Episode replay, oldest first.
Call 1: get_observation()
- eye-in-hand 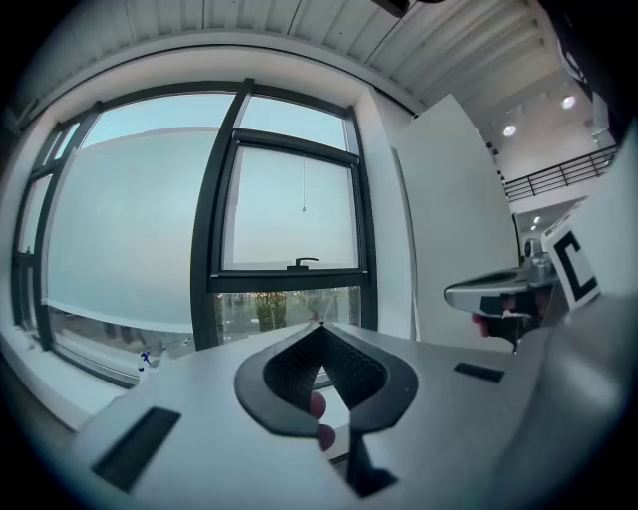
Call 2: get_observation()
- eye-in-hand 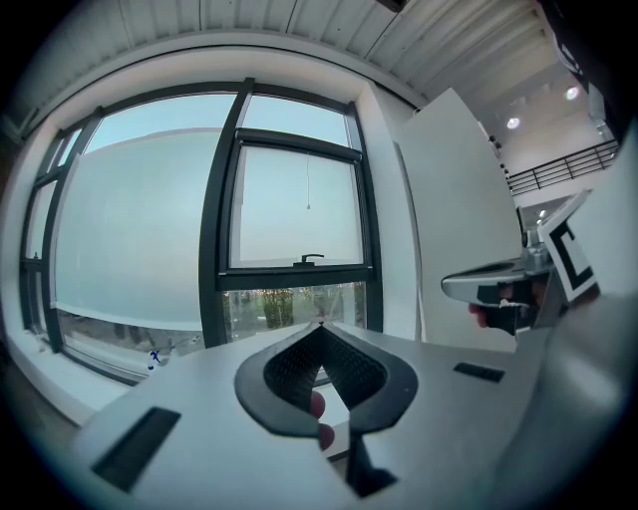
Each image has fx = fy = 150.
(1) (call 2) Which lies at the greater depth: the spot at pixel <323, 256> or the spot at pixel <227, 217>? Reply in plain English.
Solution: The spot at pixel <323, 256> is further away.
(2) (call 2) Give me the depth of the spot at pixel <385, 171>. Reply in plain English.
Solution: I'd estimate 81.9 centimeters.
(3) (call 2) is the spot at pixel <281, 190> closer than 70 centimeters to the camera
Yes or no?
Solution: no
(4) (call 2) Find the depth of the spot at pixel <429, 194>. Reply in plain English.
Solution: About 56.2 centimeters.
